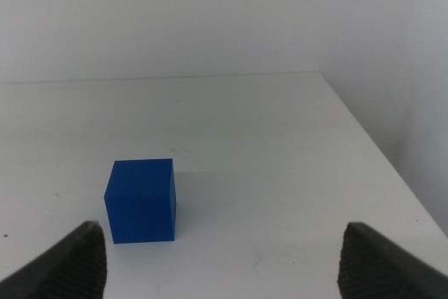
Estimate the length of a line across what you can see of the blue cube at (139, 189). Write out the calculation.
Physical span ~ 6.8 cm
Edges: (138, 160), (141, 242)
Span in pixels = sqrt((141 - 138)**2 + (242 - 160)**2) = 82 px
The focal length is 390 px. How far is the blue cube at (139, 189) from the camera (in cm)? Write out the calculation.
Depth = focal length * physical span / span in pixels = 390 * 6.8 / 82 = 32.3 cm
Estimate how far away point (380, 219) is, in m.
0.34
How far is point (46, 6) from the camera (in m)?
0.57
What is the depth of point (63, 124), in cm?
50.5
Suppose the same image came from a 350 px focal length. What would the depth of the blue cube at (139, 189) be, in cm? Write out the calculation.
Depth = focal length * physical span / span in pixels = 350 * 6.8 / 82 = 29.0 cm
